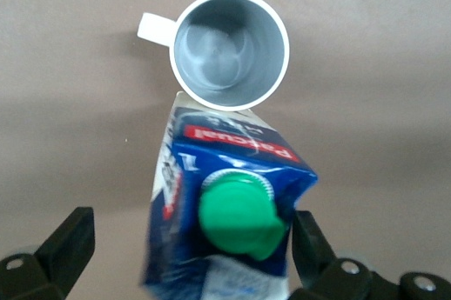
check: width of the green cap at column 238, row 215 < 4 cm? yes
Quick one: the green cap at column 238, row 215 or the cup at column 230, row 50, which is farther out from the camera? That would be the cup.
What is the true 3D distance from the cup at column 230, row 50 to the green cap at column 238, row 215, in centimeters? Somewhere around 21.6 cm.
